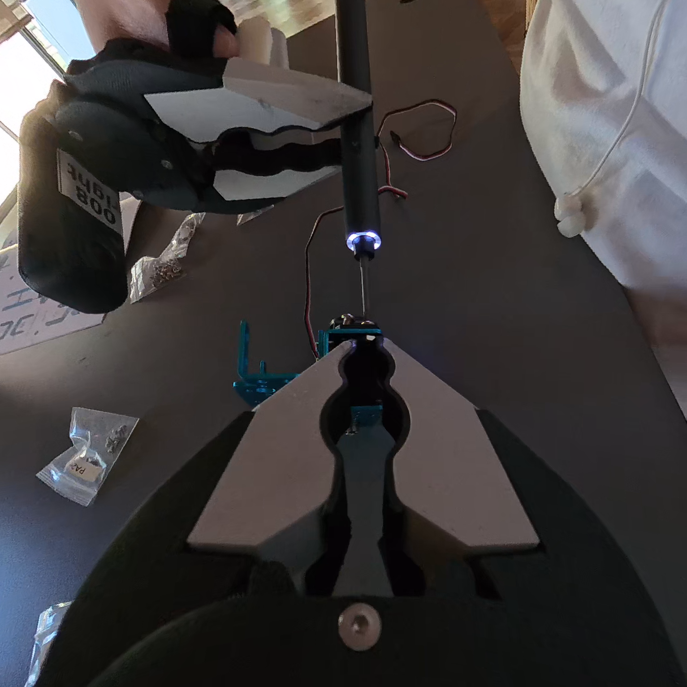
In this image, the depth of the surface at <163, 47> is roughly 20.3cm.
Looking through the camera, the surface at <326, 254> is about 27.6cm away.
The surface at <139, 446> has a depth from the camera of 24.3cm.
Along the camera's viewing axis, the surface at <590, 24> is 16.0cm out.
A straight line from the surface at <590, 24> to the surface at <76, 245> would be 25.8cm long.
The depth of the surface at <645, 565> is 11.1cm.
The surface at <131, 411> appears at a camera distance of 26.6cm.
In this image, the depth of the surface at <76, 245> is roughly 19.9cm.
